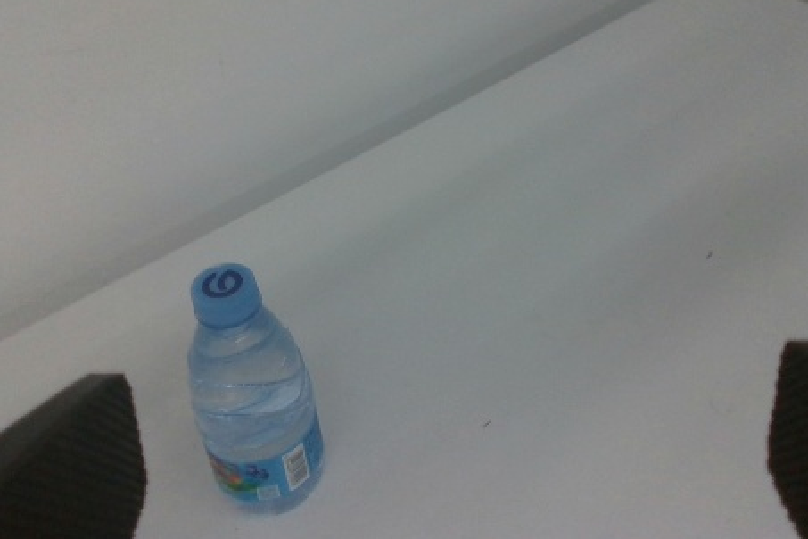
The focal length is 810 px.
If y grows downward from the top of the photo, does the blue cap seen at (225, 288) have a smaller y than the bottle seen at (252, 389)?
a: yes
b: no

a

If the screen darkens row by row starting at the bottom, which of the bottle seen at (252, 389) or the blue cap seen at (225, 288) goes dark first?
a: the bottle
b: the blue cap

a

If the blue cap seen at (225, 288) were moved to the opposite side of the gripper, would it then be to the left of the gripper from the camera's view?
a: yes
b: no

b

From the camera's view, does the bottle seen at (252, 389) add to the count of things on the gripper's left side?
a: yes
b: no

a

